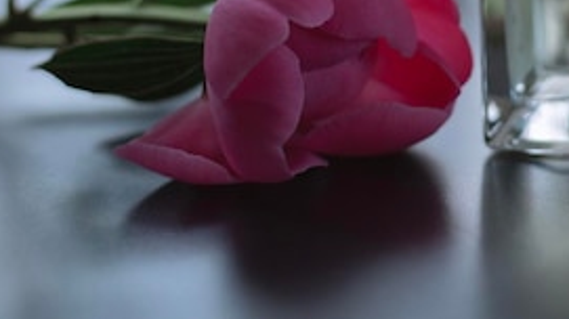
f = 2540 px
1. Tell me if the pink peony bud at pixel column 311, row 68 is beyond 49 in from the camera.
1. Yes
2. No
2.
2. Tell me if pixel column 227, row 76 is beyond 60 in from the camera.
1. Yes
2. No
2.
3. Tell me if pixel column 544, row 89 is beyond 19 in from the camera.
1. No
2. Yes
2.
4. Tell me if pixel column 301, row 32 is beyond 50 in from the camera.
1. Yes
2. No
2.
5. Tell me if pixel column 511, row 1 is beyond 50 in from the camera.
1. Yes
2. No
2.
